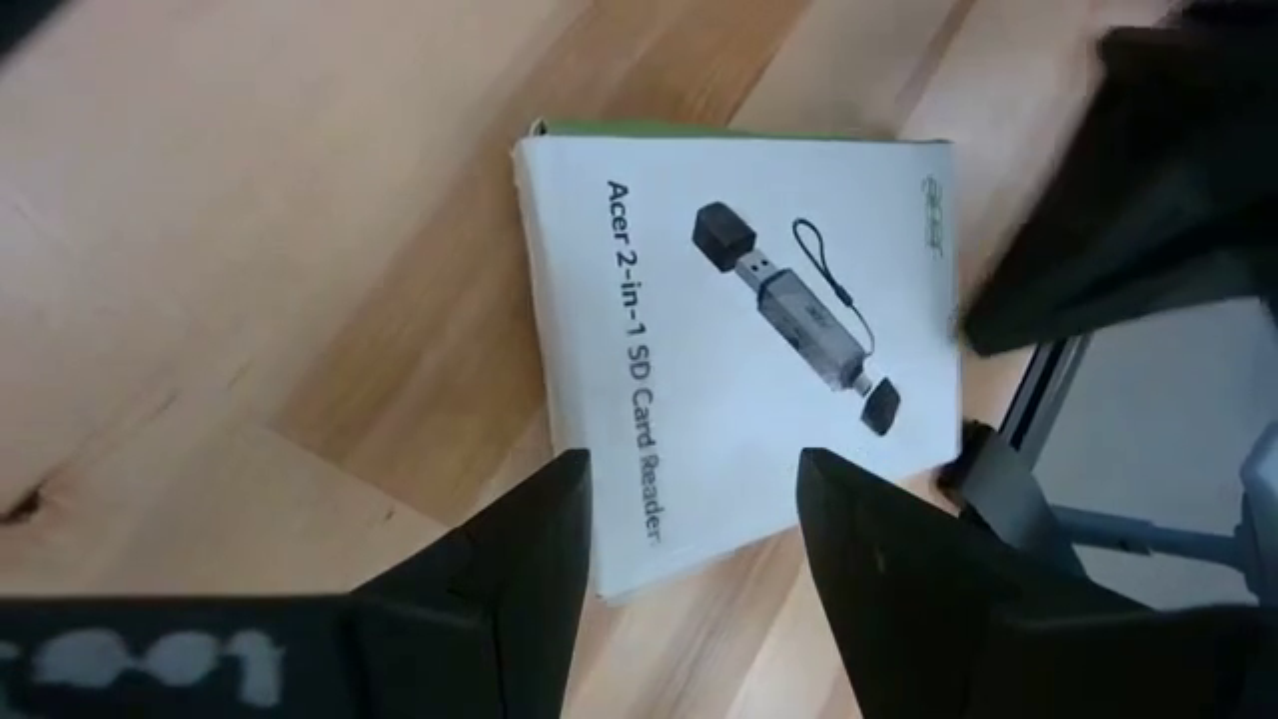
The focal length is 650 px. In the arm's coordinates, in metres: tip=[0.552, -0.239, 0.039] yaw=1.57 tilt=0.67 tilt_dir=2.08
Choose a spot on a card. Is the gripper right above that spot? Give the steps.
Card: at (759, 340)
Where the gripper would land: (657, 466)
Gap right in the picture ≈ 0.025 m
Gap up in the picture ≈ 0.024 m
Picture right, in the arm's axes = (cos(yaw), sin(yaw)) = (cos(1.57), sin(1.57)) = (0.001, 1.000)
Picture up, in the arm's axes = (-sin(yaw), cos(yaw)) = (-1.000, 0.001)
Move = gap right × picture right + gap up × picture up = 0.025 × (0.001, 1.000) + 0.024 × (-1.000, 0.001) = (-0.024, 0.025) m
Target = tip + move = (0.552, -0.239) + (-0.024, 0.025) = (0.528, -0.214) m
Distance to move = √((-0.024)² + 0.025²) = 0.035 m
Lined up (within 0.02 m)? 0.035 ≥ 0.02, so no
